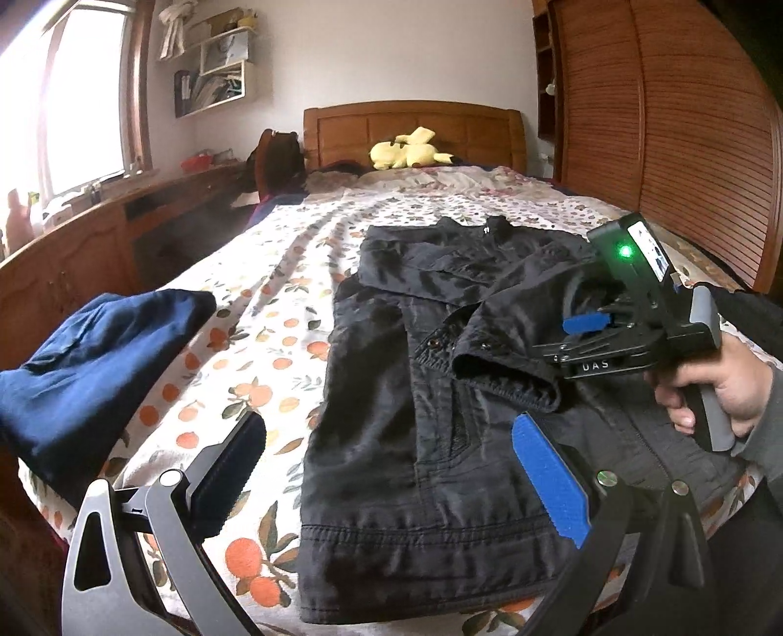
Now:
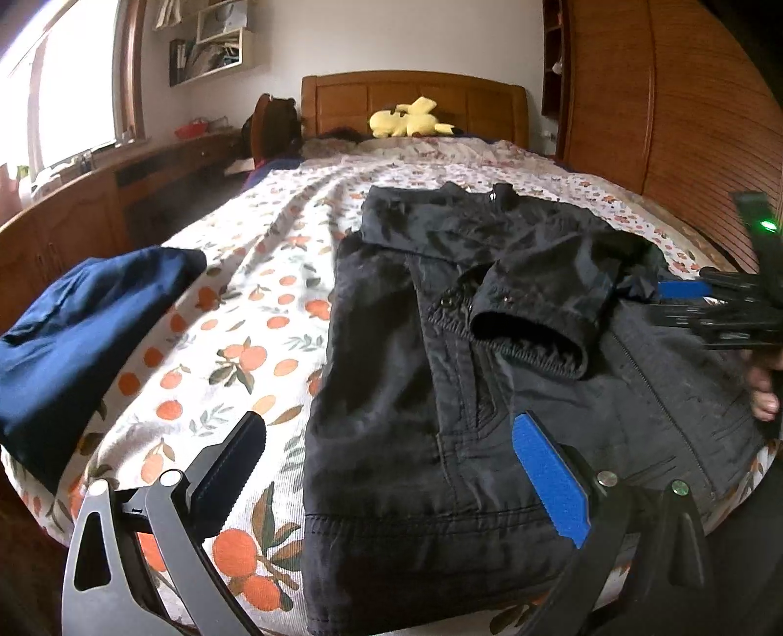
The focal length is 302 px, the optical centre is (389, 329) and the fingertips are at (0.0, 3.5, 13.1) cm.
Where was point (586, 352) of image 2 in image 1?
[558, 388]
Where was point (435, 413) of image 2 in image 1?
[414, 444]
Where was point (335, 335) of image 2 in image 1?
[330, 377]
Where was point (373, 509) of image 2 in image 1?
[355, 522]
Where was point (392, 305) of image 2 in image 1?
[383, 348]
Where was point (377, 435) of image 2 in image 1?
[363, 463]
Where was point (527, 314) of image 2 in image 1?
[501, 359]
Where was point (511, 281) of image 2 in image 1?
[492, 326]
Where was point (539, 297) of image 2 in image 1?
[517, 340]
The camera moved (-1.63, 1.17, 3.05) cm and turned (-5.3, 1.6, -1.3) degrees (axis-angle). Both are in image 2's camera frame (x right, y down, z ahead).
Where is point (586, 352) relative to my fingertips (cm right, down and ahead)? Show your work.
In image 1: (558, 388)
Lens distortion: too large to triangulate
Depth by eye: about 18.4 cm
Right of the camera: about 14.2 cm
Down from the camera: about 1.7 cm
From the fingertips = (right, down, depth) - fingertips = (14.2, 1.7, 18.4) - (0.0, 3.5, 13.1) = (14.2, -1.8, 5.3) cm
Between the fingers? no
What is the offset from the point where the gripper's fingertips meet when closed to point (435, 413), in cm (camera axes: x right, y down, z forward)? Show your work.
In image 1: (414, 444)
Lens distortion: small
Without the rotation = (414, 444) rotated by (5.3, -1.6, 1.3) degrees = (403, 413)
Shift in x = 403 - 435 = -32 px
Pixels from centre = 403 - 389 = 14 px
Depth = (focal length * move right - pixels from centre * move ahead) / shift = (302 * (-1.63) - 14 * 3.05) / (-32) = (-492.26 - 42.7) / (-32) = -534.96 / (-32) = 16.7 cm
Right of the camera: about 2.6 cm
Down from the camera: about 4.8 cm
From the fingertips = (right, down, depth) - fingertips = (2.6, 4.8, 16.7) - (0.0, 3.5, 13.1) = (2.6, 1.3, 3.6) cm
Between the fingers? no
